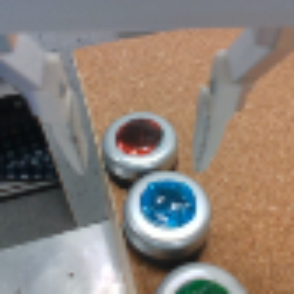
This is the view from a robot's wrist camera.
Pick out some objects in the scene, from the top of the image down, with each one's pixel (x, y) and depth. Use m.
- red silver round button: [138, 138], 0.320 m
- blue silver round button: [138, 145], 0.316 m
- black keyboard: [26, 155], 1.863 m
- blue silver round button: [166, 215], 0.270 m

